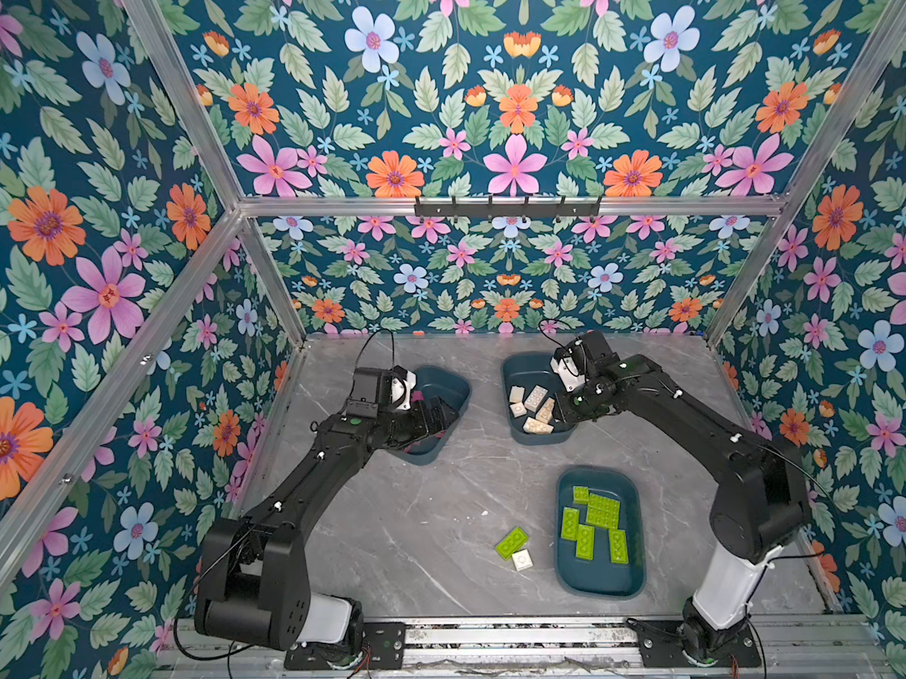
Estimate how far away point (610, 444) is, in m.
1.016
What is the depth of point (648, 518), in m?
0.895
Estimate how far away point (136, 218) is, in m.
0.699
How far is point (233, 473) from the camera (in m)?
0.966
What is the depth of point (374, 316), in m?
1.209
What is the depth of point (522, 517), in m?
0.902
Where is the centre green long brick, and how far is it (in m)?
(571, 522), 0.884 m
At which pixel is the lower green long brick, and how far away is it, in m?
(517, 537), 0.870 m
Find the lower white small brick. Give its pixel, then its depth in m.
(522, 560), 0.837 m
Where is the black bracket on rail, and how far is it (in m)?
(490, 211), 0.933 m
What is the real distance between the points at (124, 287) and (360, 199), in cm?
46.2
